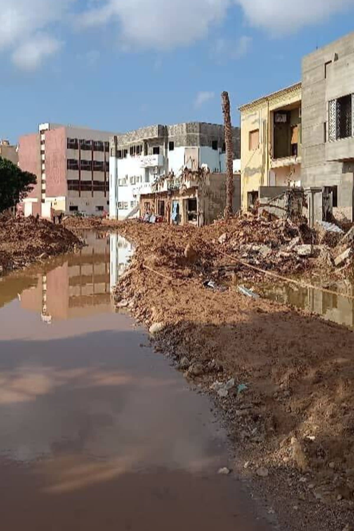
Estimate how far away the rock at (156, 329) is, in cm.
1002.3
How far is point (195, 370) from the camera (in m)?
7.551
